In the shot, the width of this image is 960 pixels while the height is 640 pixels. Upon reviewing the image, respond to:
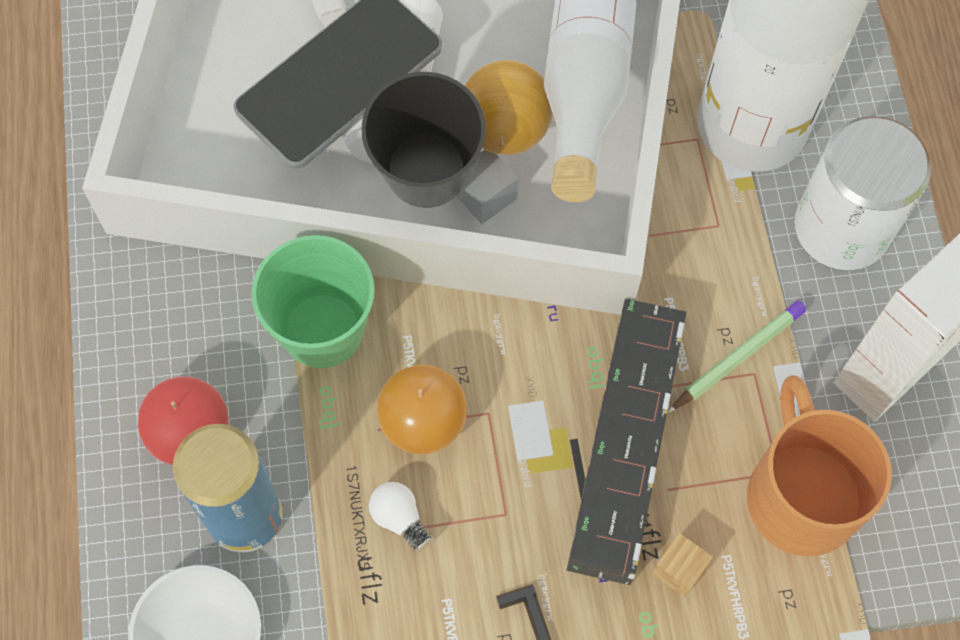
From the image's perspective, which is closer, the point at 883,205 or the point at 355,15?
the point at 883,205

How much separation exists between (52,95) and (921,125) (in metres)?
1.102

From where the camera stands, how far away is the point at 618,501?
0.995 m

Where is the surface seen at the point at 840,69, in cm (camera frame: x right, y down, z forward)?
(28.8, -20.0, 117.1)

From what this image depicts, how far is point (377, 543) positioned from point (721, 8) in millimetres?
518

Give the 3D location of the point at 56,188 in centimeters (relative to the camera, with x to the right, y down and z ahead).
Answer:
(-52.4, -16.3, 181.1)

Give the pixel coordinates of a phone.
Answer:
(335,78)

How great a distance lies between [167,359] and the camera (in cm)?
107.4

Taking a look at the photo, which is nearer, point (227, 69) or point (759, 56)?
point (759, 56)

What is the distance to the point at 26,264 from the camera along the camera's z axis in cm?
177.3

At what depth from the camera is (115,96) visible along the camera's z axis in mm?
1067

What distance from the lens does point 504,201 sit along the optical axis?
110.5cm

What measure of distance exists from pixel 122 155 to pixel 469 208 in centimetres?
26.0

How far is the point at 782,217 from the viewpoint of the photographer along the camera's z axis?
1121 mm

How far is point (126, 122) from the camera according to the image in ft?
3.521

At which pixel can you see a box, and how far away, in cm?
(907, 336), 93.9 cm

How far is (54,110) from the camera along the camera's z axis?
185.2 cm

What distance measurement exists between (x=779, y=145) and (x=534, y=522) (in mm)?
337

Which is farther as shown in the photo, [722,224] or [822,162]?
[722,224]
